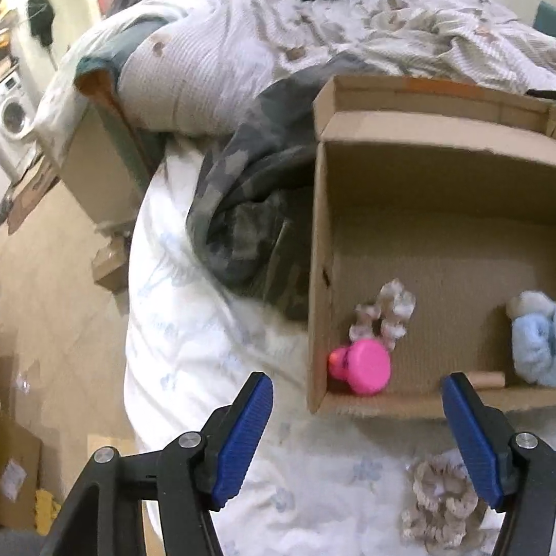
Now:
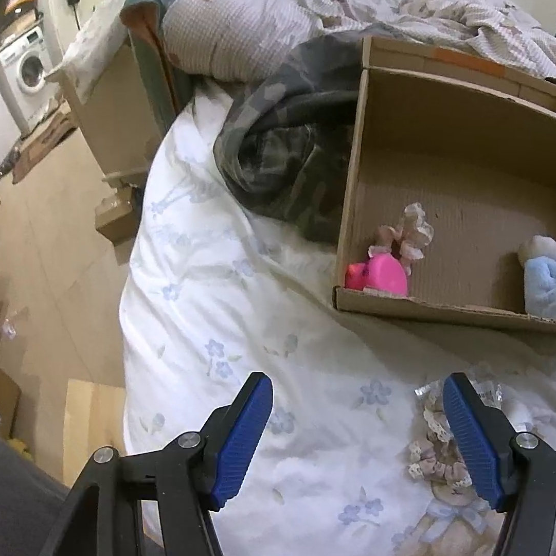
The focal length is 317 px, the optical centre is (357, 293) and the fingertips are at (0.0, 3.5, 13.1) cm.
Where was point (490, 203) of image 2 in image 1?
[474, 256]
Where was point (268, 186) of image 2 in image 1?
[242, 273]
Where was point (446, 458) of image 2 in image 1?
[436, 520]
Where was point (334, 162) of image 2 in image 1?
[305, 238]
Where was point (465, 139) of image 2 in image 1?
[441, 193]
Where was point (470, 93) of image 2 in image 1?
[440, 151]
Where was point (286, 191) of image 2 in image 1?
[262, 271]
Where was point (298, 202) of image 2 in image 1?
[274, 286]
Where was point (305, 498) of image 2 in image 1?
out of view
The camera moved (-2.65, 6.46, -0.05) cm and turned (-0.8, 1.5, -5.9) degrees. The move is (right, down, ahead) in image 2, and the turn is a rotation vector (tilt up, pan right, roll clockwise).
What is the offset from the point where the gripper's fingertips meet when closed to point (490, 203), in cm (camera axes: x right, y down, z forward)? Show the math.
Same point in image 1: (474, 256)
Lens distortion: too large to triangulate
Depth ≈ 30.3 cm
Right of the camera ≈ 13.9 cm
Down from the camera ≈ -9.4 cm
From the fingertips = (right, down, depth) - fingertips = (13.9, -9.4, 30.3) - (0.0, 3.5, 13.1) = (13.9, -12.9, 17.2) cm
Between the fingers? no
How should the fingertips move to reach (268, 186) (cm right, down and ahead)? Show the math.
Same point in image 1: (242, 273)
Lens distortion: too large to triangulate
Depth ≈ 27.3 cm
Right of the camera ≈ -8.3 cm
Down from the camera ≈ -9.8 cm
From the fingertips = (right, down, depth) - fingertips = (-8.3, -9.8, 27.3) - (0.0, 3.5, 13.1) = (-8.3, -13.3, 14.2) cm
Between the fingers? no
